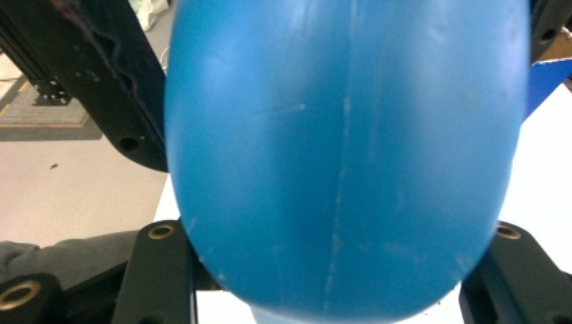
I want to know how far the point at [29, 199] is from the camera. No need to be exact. approx. 103 centimeters
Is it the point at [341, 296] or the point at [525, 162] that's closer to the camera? the point at [341, 296]
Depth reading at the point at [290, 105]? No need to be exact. approx. 5 centimeters
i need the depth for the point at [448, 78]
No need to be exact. approx. 5 centimeters
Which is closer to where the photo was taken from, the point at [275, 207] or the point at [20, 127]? the point at [275, 207]
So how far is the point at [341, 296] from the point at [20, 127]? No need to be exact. approx. 166 centimeters
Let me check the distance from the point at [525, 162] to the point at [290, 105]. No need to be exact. approx. 44 centimeters
